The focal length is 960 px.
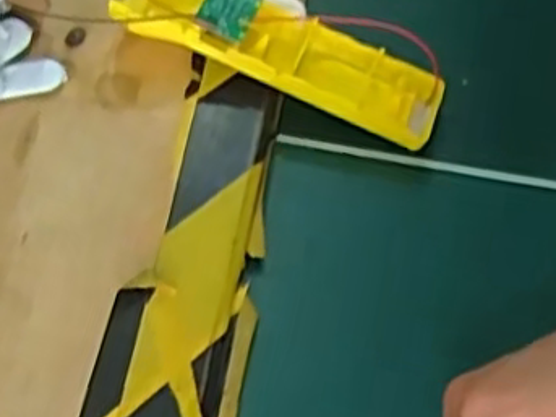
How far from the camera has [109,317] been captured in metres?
0.388

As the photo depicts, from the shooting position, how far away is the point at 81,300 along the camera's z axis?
1.286ft

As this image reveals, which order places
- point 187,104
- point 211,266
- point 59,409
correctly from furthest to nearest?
point 187,104, point 211,266, point 59,409

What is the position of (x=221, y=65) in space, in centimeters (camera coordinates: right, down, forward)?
(-2.7, -6.8, 45.6)

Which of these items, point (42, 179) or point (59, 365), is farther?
point (42, 179)

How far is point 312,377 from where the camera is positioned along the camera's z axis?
1.333 feet

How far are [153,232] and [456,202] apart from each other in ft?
0.494

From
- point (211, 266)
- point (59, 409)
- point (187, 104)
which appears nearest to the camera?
point (59, 409)

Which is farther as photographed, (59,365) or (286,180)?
(286,180)

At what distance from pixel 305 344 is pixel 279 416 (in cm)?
3.5

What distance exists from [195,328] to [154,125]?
4.13 inches

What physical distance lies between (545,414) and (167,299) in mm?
170

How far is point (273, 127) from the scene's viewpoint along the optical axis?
1.482 feet

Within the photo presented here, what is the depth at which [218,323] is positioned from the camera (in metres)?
0.396

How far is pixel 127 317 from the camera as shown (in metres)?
0.390

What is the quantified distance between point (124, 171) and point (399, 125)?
13.1 centimetres

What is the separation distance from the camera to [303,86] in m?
0.450

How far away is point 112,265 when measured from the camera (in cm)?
40.0

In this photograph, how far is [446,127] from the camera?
0.469 meters

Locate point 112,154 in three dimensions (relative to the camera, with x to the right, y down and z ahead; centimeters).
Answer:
(-7.5, -2.4, 43.6)

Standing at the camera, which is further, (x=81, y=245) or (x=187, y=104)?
(x=187, y=104)

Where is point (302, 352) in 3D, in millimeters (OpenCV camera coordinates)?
(10, 61, 411)

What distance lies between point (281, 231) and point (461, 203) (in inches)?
3.71
